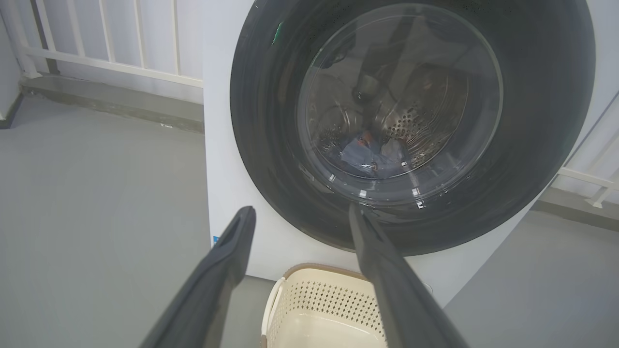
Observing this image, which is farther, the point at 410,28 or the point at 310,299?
the point at 310,299

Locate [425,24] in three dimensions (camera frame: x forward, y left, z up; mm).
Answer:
(295, -149, 185)

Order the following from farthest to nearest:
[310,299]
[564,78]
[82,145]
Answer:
1. [82,145]
2. [310,299]
3. [564,78]

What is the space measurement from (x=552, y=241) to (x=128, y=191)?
160.2 cm

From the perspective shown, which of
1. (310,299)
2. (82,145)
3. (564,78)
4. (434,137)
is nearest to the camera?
(564,78)

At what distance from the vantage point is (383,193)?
42.7 cm

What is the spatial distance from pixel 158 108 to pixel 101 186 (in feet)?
1.550

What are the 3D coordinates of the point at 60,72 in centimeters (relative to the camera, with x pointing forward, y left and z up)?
(107.3, 120.9, 47.2)

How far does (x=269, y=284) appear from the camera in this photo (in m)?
0.574

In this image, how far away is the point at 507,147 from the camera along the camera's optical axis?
31.7 centimetres

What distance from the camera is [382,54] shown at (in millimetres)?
332

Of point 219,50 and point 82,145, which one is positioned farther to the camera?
point 82,145

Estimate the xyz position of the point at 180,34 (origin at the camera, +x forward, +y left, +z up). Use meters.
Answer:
(0.923, 0.516, 0.542)

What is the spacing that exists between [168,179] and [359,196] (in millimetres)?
694

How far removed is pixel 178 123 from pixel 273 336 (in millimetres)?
971

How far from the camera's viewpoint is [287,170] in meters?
0.382

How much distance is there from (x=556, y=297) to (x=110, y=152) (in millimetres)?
1577

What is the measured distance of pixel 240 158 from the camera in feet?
1.324

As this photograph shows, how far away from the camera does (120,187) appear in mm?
732

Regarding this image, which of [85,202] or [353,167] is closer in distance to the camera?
[353,167]

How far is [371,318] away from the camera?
51.1cm

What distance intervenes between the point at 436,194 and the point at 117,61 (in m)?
1.319

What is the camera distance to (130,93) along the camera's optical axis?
3.618ft
